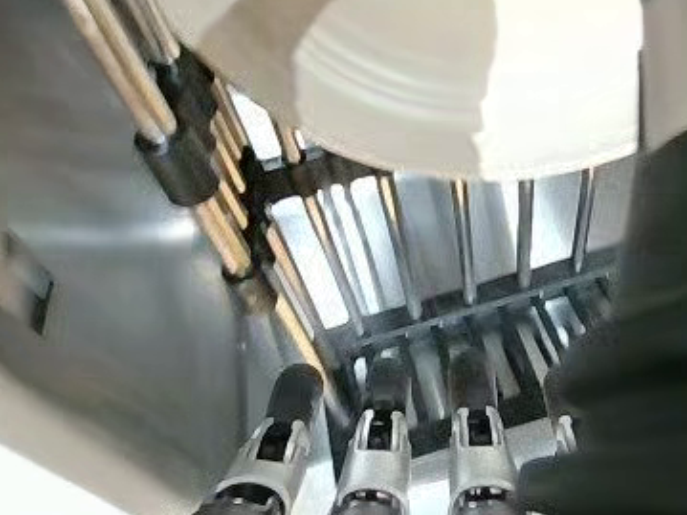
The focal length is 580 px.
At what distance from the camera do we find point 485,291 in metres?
0.290

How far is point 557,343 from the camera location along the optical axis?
292 mm

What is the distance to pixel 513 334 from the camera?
293 mm

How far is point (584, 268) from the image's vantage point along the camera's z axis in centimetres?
28.9
